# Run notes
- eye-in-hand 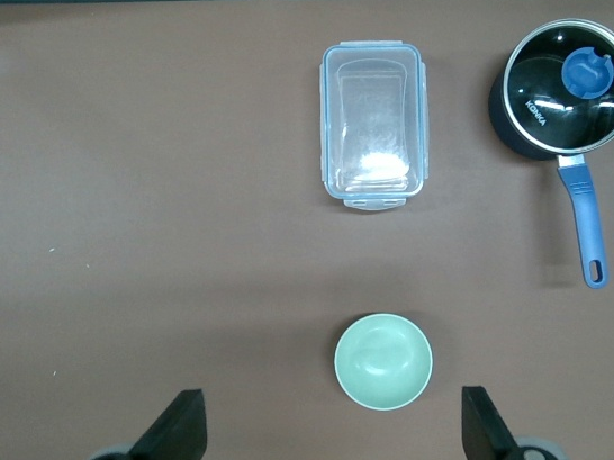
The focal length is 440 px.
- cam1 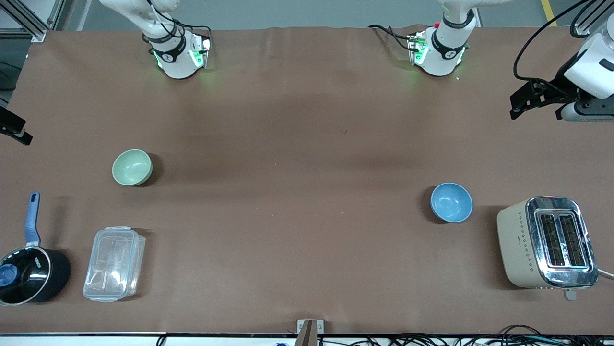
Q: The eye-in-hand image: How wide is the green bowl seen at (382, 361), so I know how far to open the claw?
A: 0.138 m
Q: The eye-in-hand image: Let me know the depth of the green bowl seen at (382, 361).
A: 0.636 m or so.
